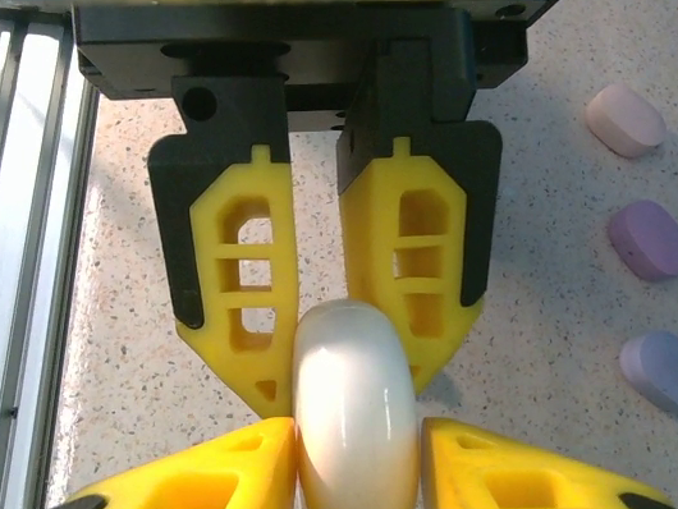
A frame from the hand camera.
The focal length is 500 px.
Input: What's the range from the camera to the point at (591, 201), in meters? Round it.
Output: 0.37 meters
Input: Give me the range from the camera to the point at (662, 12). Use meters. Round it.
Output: 0.45 meters
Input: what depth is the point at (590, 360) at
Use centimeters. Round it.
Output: 33 centimeters
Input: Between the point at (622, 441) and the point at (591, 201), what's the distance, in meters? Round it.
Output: 0.17 meters
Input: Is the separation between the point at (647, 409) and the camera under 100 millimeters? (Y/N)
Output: N
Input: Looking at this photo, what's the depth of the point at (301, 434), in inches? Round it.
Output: 3 inches
